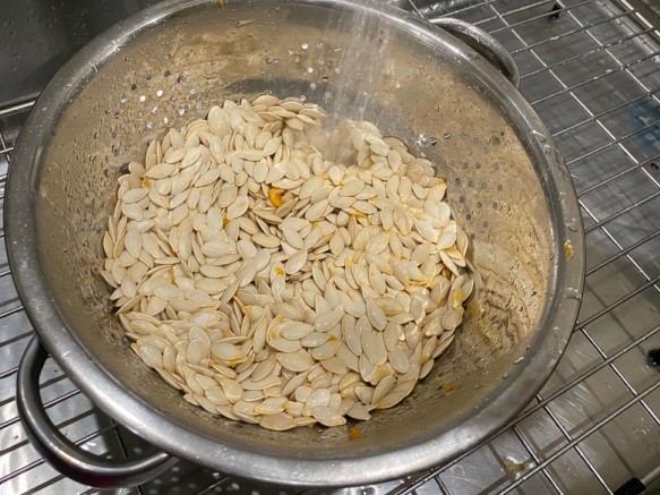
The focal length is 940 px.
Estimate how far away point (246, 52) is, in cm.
54.2
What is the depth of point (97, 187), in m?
0.501
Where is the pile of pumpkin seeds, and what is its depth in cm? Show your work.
Position in the image: (285, 265)
Opposite edges: (112, 218), (462, 316)
Size in the image = √((462 - 112)² + (316 - 218)²) = 363 px
Actual size ≈ 19.2 cm
Depth = focal length · actual size / size in the image = 940 · 19.2 / 363 = 49.7 cm
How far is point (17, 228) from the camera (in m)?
0.422
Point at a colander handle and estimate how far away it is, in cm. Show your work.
Position in the image: (67, 449)
Opposite edges: (16, 385), (136, 485)
Size in the image = √((136 - 16)² + (485 - 385)²) = 156 px
Actual size ≈ 6.6 cm
Depth = focal length · actual size / size in the image = 940 · 6.6 / 156 = 39.8 cm
